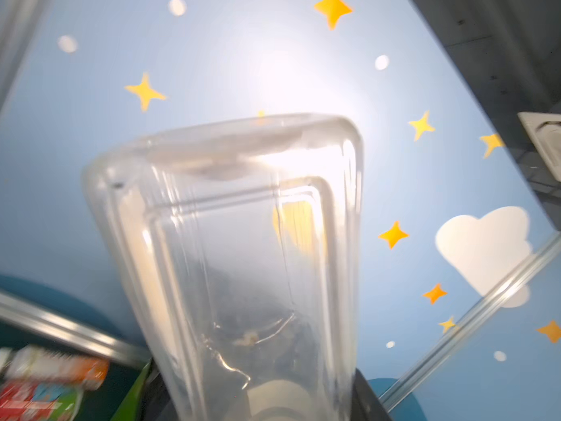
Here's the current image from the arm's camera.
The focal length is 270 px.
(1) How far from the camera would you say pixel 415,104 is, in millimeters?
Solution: Approximately 544 millimeters.
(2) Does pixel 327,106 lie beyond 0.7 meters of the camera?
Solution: no
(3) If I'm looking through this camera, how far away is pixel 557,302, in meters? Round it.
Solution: It's about 0.73 meters away.
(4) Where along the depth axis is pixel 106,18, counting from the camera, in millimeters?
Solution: It's about 393 millimeters away.
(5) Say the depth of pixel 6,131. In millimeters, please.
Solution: Roughly 413 millimeters.
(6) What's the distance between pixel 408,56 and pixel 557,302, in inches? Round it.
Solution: Best guess: 29 inches.
